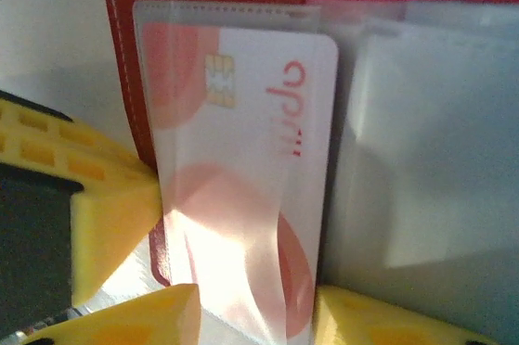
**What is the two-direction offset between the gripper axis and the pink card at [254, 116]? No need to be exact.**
left: 0 cm and up: 5 cm

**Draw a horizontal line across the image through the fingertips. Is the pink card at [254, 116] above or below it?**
above

